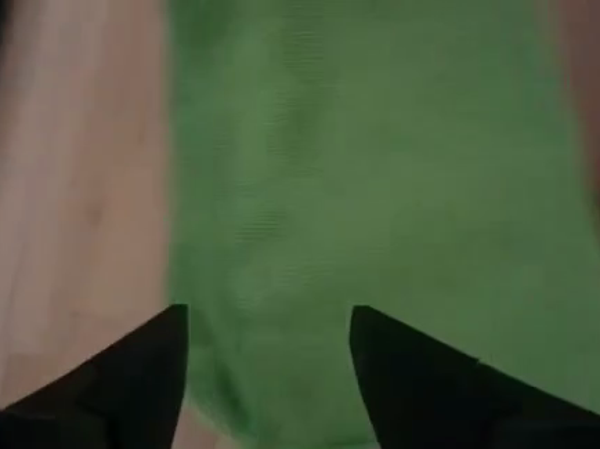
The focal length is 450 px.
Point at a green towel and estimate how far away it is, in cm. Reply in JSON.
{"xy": [380, 180], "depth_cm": 17.7}
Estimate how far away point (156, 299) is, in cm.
17.9
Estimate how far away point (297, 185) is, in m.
0.180
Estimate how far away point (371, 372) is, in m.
0.095
